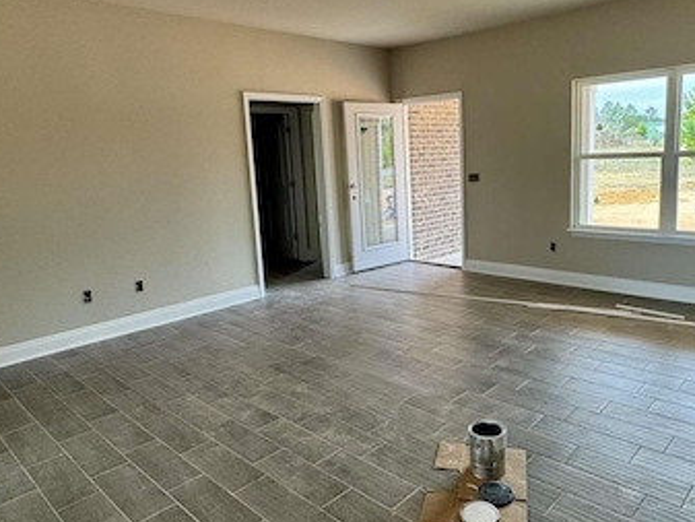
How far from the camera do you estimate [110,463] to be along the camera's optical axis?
9.23 ft

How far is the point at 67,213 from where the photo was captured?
4.48m

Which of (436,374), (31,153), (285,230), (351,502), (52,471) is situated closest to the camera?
(351,502)

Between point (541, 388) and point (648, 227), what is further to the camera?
point (648, 227)

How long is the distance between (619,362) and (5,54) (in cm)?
495

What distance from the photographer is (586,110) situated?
5.02 meters

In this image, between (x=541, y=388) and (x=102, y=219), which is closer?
(x=541, y=388)

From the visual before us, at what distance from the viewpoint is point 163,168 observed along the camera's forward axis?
499cm

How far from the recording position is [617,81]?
4.72 metres

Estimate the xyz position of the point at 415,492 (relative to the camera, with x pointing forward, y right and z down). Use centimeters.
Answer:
(233, 32, 101)

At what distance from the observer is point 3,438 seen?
3.18 meters

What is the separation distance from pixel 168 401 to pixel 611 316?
139 inches

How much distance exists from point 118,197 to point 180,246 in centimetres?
73

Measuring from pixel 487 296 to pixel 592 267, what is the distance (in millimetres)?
1136

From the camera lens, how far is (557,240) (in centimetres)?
540

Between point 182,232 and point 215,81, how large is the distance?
1.51 m

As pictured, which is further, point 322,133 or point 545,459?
point 322,133

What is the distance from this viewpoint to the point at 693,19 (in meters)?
4.05

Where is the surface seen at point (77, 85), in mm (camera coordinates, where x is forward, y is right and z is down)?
(4421, -2159, -1442)

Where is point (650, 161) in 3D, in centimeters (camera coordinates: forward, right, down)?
(462, 289, -94)

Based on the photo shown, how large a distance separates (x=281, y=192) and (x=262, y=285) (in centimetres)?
205

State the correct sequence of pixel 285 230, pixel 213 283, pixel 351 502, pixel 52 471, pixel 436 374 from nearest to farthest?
1. pixel 351 502
2. pixel 52 471
3. pixel 436 374
4. pixel 213 283
5. pixel 285 230

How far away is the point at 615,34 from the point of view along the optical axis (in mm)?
4563
